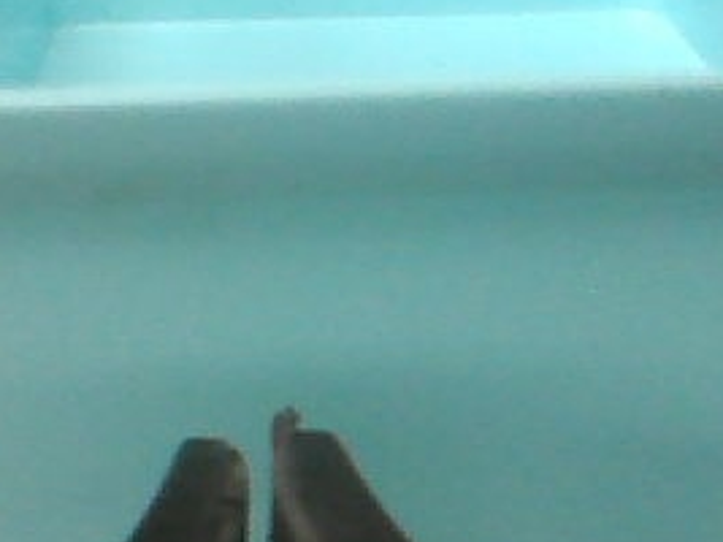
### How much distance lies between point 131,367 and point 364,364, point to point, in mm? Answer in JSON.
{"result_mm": 32}

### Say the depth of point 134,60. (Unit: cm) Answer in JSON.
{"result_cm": 43.0}

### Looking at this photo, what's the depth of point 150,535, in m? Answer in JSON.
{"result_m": 0.092}

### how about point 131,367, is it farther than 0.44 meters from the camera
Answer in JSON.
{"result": false}

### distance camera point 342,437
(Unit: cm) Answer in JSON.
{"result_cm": 19.3}

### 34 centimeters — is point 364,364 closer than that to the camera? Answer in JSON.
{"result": true}

